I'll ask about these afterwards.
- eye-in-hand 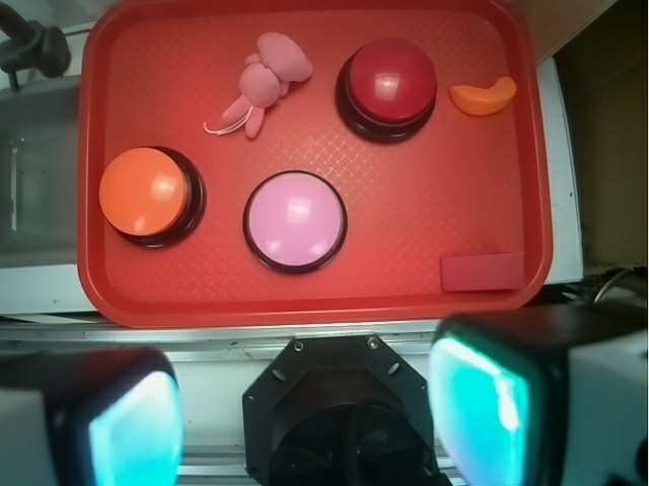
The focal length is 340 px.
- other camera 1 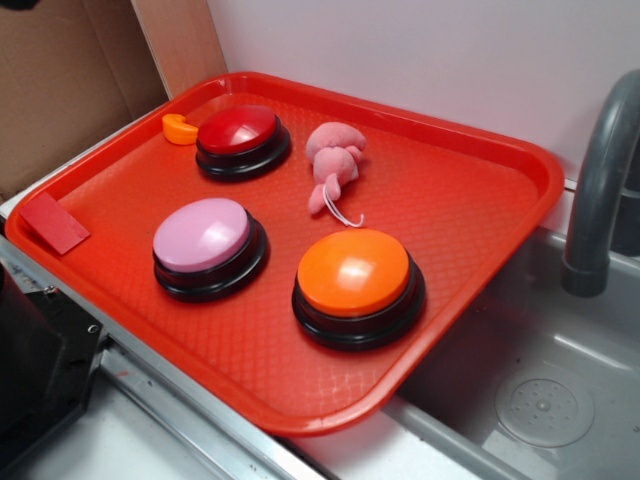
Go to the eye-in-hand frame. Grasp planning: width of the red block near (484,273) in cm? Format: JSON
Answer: {"result_cm": 3.0}
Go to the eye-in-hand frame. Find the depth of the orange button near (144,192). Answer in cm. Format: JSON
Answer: {"result_cm": 25.7}
